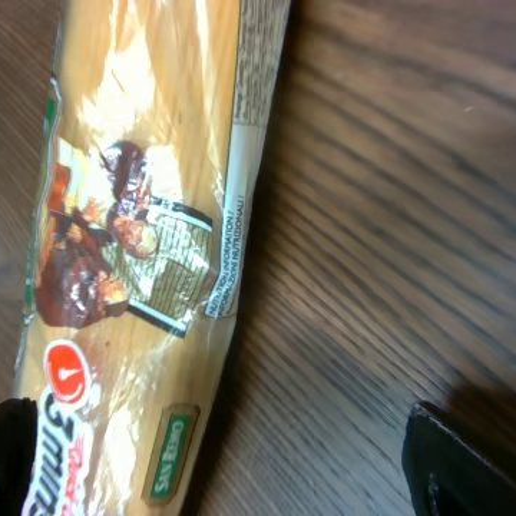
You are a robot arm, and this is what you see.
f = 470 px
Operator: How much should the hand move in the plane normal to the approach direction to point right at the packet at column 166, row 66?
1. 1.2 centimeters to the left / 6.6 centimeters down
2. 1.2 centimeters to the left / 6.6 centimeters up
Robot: 2.
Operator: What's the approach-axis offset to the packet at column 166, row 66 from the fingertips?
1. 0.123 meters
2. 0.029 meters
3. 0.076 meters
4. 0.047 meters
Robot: 4.
